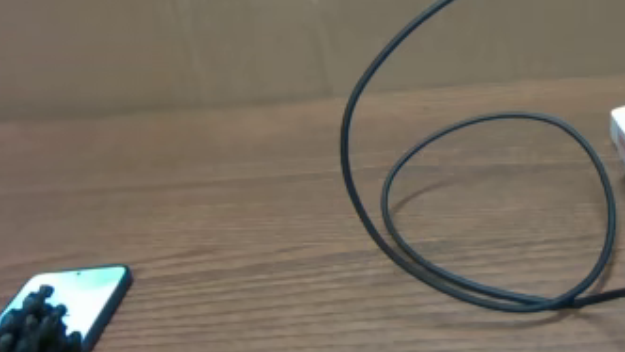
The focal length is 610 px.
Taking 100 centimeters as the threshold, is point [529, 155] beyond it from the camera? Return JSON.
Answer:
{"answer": false}
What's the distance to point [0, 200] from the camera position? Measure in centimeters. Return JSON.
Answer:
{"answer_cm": 59.5}
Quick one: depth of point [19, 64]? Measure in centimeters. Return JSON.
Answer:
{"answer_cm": 74.1}
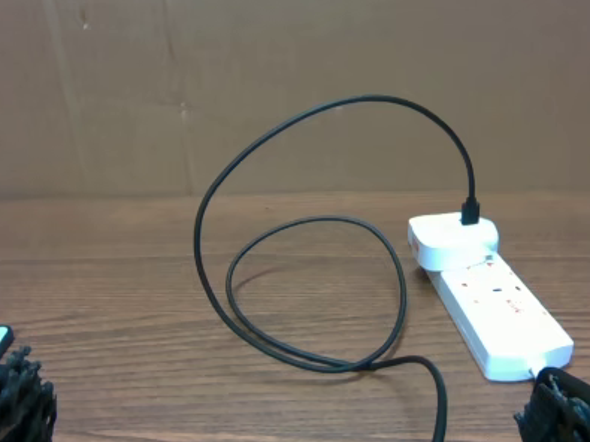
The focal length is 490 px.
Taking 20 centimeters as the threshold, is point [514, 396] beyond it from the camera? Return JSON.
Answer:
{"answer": true}
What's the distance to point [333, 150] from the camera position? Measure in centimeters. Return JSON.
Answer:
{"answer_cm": 61.1}
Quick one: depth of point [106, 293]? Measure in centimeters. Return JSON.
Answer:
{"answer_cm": 45.2}
